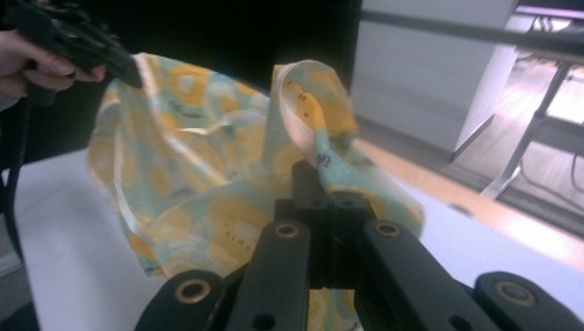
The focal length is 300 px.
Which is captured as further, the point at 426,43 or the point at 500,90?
the point at 500,90

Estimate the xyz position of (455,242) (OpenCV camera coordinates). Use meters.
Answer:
(0.229, 0.107, 0.416)

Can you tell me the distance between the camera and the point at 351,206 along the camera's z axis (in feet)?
0.260

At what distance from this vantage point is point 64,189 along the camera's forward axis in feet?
1.532

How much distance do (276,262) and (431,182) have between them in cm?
55.7

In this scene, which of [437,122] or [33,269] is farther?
[437,122]

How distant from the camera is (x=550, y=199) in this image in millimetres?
1514

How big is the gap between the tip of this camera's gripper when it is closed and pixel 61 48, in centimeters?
30.8

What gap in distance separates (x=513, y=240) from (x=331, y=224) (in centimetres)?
46.5

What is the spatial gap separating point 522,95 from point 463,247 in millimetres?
2911

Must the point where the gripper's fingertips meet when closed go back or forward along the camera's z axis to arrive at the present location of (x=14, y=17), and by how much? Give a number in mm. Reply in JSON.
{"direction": "forward", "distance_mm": 158}

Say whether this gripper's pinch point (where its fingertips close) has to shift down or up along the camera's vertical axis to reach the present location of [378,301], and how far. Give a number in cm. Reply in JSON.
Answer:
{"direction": "down", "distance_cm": 2.4}

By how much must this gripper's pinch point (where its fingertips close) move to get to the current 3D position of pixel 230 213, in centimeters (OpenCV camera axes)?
(-3.7, 1.6, 2.8)

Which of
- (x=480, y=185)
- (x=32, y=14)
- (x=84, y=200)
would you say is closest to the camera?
(x=32, y=14)

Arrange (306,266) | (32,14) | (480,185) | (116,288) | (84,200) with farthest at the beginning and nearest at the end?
(480,185), (84,200), (116,288), (32,14), (306,266)

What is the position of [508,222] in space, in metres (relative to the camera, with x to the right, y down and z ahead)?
(0.342, 0.091, 0.468)

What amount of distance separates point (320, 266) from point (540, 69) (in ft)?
14.114

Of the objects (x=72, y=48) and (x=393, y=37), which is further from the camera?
(x=393, y=37)

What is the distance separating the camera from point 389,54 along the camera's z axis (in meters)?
1.693

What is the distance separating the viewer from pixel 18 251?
0.371 metres

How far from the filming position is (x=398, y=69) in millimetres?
1694

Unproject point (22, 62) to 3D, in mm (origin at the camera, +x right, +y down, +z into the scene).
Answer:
(-266, -101, 295)

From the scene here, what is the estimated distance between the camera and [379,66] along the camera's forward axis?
1.760 metres

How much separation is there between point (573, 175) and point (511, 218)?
1.654 metres

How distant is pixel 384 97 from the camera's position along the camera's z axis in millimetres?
1823

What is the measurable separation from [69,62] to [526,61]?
4509mm

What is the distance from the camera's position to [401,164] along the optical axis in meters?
0.597
